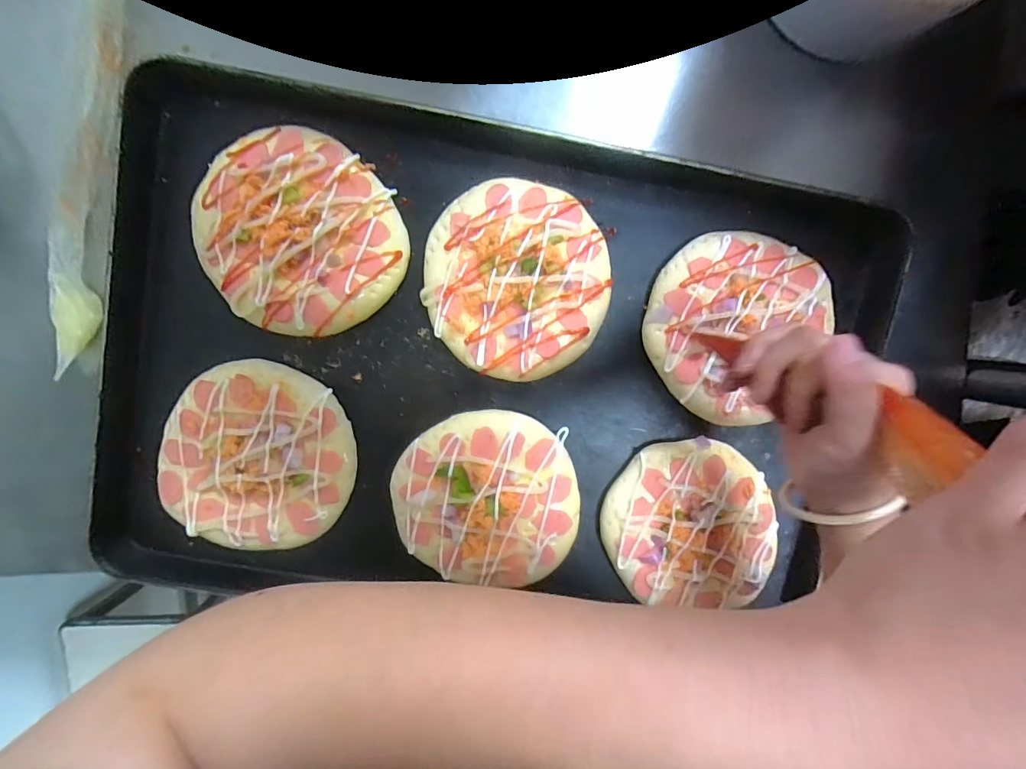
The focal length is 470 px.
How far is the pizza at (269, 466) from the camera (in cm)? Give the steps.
Edge pixels: (157, 454), (357, 454)
True span ≈ 16.1 cm
Apparent span = 357 - 157 = 200 px
Depth = focal length * true span / apparent span = 470 * 16.1 / 200 = 37.8 cm
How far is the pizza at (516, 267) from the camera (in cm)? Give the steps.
Edge pixels: (512, 177), (512, 382)
True span ≈ 16.2 cm
Apparent span = 382 - 177 = 205 px
Depth = focal length * true span / apparent span = 470 * 16.2 / 205 = 37.1 cm
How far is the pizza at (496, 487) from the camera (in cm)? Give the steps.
Edge pixels: (390, 495), (580, 495)
True span ≈ 15.7 cm
Apparent span = 580 - 390 = 190 px
Depth = focal length * true span / apparent span = 470 * 15.7 / 190 = 38.8 cm
